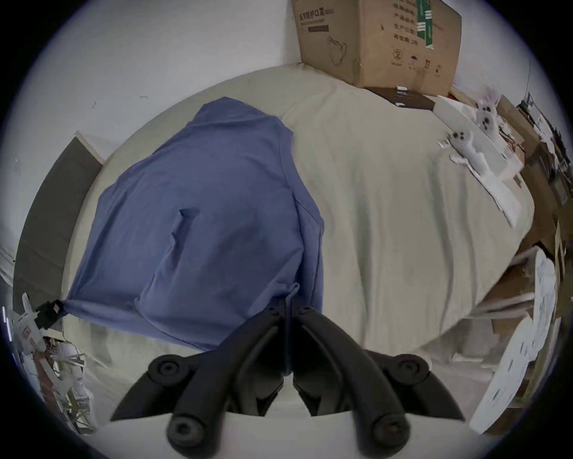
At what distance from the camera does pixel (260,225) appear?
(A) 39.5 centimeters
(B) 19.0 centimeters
B

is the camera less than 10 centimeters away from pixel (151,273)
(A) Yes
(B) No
B

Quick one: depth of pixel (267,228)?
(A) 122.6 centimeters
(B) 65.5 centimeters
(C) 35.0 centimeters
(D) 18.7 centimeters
D

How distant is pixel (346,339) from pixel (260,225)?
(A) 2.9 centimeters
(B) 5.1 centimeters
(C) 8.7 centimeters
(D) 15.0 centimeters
D

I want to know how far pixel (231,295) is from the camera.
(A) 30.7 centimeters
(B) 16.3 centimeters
B

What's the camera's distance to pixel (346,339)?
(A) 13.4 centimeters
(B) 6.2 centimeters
B

